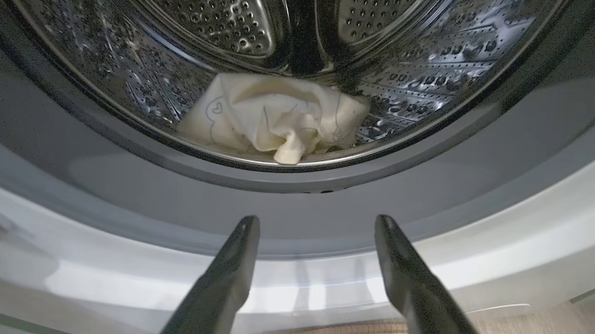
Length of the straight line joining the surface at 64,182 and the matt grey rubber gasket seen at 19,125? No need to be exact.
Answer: The actual distance between the surface at 64,182 and the matt grey rubber gasket seen at 19,125 is close to 3 cm.
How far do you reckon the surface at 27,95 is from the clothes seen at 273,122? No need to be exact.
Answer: From the surface at 27,95 to the clothes seen at 273,122 it is 16 cm.
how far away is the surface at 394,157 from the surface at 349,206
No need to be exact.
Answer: distance from the surface at 349,206 to the surface at 394,157 is roughly 6 cm
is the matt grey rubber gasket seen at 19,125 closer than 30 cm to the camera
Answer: Yep.
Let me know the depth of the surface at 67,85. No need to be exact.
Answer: Seen from the camera, the surface at 67,85 lies at a depth of 18 cm.
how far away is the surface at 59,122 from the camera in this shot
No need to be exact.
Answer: The distance between the lens and the surface at 59,122 is 17 cm.
